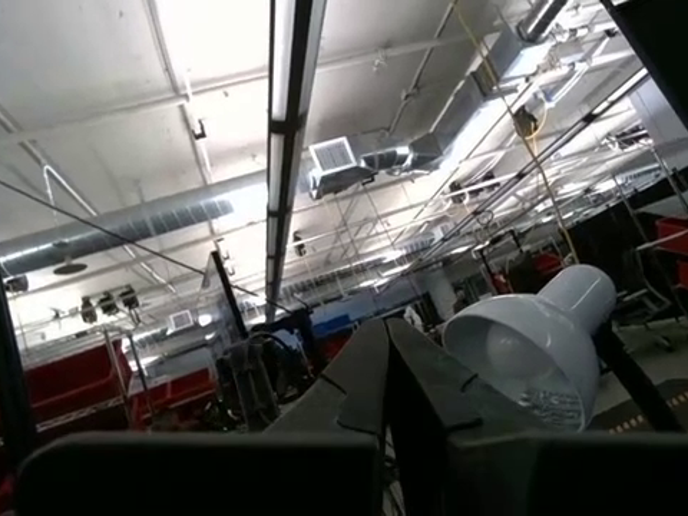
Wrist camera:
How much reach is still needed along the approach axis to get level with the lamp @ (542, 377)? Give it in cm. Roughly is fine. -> 23cm.
